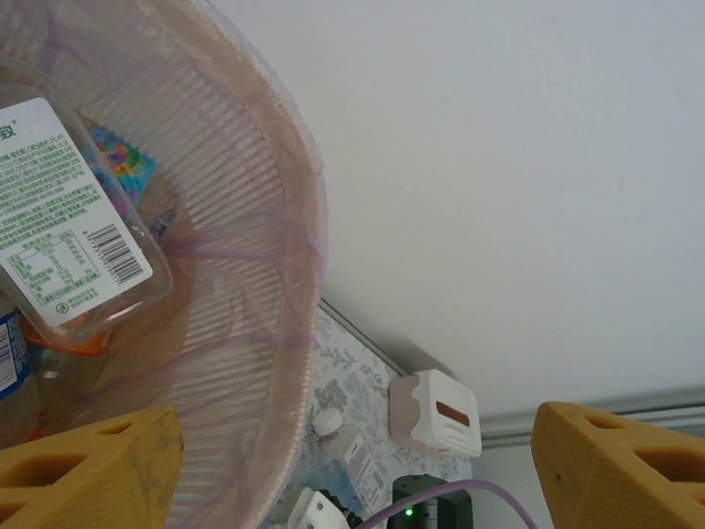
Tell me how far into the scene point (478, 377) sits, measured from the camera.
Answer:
911 mm
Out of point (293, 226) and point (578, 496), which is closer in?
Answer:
point (578, 496)
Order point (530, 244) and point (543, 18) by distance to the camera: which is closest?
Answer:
point (543, 18)
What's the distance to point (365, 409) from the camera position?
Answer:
713 mm
